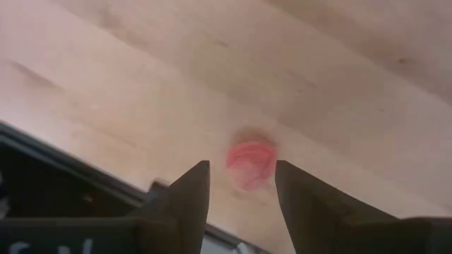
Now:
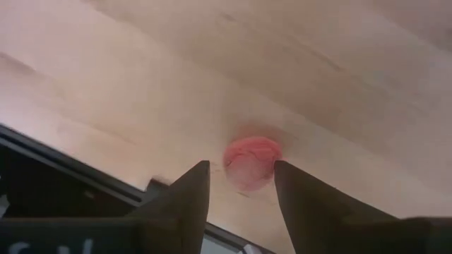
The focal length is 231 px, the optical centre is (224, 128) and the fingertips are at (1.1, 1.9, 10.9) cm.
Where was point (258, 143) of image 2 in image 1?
[254, 148]
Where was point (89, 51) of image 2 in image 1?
[102, 68]
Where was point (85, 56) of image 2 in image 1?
[99, 72]
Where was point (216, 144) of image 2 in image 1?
[215, 148]
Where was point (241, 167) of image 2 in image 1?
[237, 169]
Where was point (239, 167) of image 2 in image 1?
[236, 169]
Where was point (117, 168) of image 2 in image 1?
[121, 171]
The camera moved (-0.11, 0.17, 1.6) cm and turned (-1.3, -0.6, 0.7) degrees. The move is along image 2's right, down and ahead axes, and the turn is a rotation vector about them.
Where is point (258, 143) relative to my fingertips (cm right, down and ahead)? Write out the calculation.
In image 1: (254, 148)
Lens distortion: small
Without the rotation = (254, 148) rotated by (1.3, 0.6, -0.7) degrees = (257, 142)
Parallax in x = 257 - 258 = -1 px, too small to triangulate
Estimated depth ≈ 11.8 cm
Right of the camera = (x - centre x) × depth / focal length = (258 - 224) × 11.8 / 231 = 1.7 cm
Down from the camera = (y - centre y) × depth / focal length = (143 - 128) × 11.8 / 231 = 0.8 cm
Offset = (right, down, depth) - fingertips = (1.7, 0.8, 11.8) - (1.1, 1.9, 10.9) = (0.6, -1.1, 0.9) cm
Between the fingers? maybe
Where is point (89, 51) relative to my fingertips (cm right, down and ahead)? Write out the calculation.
In image 1: (102, 68)
Lens distortion: small
Without the rotation = (102, 68) rotated by (1.3, 0.6, -0.7) degrees = (104, 64)
Parallax in x = 104 - 89 = 15 px
Pixels from centre = 104 - 224 = -120 px
Depth = (focal length × move right - pixels from centre × move ahead) / parallax = (231 × (-0.11) - (-120) × 1.6) / 15 = (-25.41 - (-192)) / 15 = 166.59 / 15 = 11.1 cm
Right of the camera = (x - centre x) × depth / focal length = (89 - 224) × 11.1 / 231 = -6.5 cm
Down from the camera = (y - centre y) × depth / focal length = (51 - 128) × 11.1 / 231 = -3.7 cm
Offset = (right, down, depth) - fingertips = (-6.5, -3.7, 11.1) - (1.1, 1.9, 10.9) = (-7.6, -5.6, 0.2) cm
Between the fingers? no
